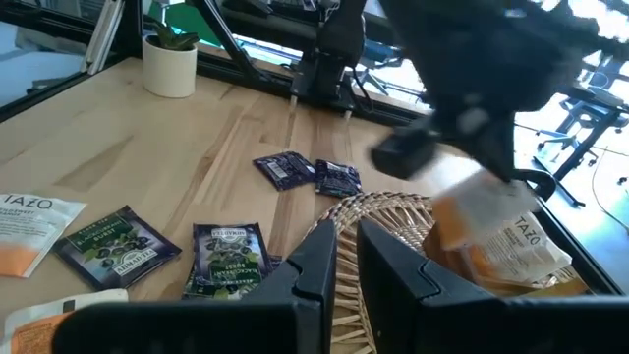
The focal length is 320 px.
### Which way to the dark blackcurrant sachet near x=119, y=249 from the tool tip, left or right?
Left

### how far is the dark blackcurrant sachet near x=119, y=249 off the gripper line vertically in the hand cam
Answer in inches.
Down: 3.6 inches

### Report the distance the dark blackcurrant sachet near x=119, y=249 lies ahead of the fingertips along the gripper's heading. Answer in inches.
~5.1 inches

